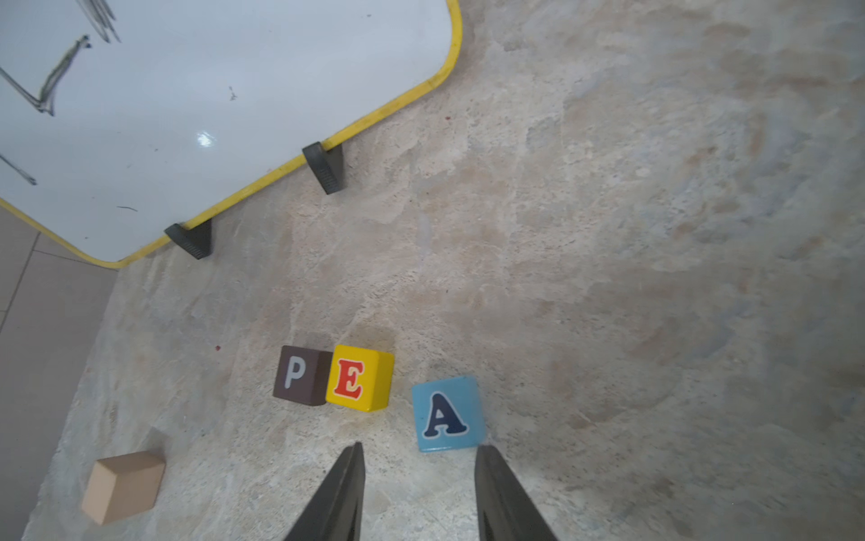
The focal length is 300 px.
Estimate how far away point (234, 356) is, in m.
0.23
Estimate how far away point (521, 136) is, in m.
0.18
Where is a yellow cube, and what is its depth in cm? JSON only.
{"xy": [361, 369], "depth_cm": 16.4}
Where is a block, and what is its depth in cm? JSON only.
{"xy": [448, 418], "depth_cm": 14.1}
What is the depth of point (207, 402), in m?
0.23
